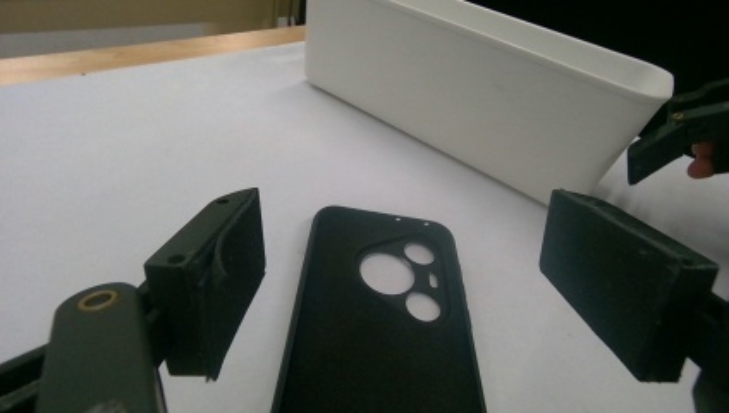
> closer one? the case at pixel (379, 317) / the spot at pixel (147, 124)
case at pixel (379, 317)
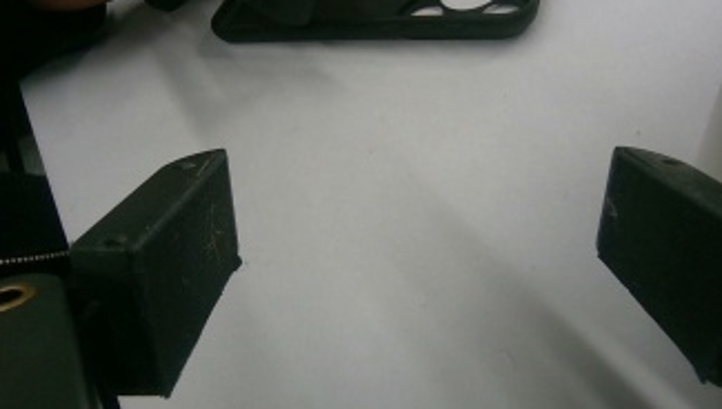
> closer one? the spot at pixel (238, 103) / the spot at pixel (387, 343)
spot at pixel (387, 343)
